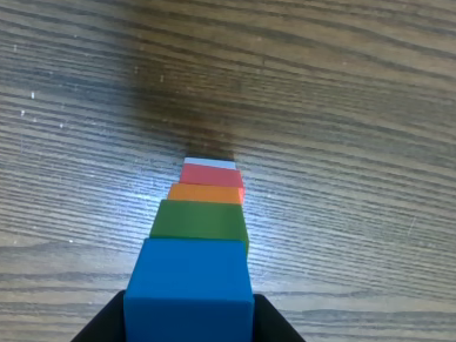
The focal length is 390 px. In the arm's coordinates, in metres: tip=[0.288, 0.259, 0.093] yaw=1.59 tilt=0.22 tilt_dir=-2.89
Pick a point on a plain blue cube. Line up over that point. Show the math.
Plain blue cube: at (189, 315)
Going straight down, the gripper lands at: (188, 313)
Error right in the picture ≈ 0.001 m
Error up in the picture ≈ 0.012 m
Picture right, in the arm's axes = (cos(yaw), sin(yaw)) = (cos(1.59), sin(1.59)) = (-0.019, 1.000)
Picture up, in the arm's axes = (-sin(yaw), cos(yaw)) = (-1.000, -0.019)
Move = error right * picture right + error up * picture up = 0.001 * (-0.019, 1.000) + 0.012 * (-1.000, -0.019) = (-0.012, 0.001) m
Goal = tip + move = (0.288, 0.259) + (-0.012, 0.001) = (0.276, 0.260) m
Distance to move = sqrt((-0.012)^2 + 0.001^2) = 0.012 m
Lined up before moving (within 0.02 m)? 0.012 < 0.02, so yes
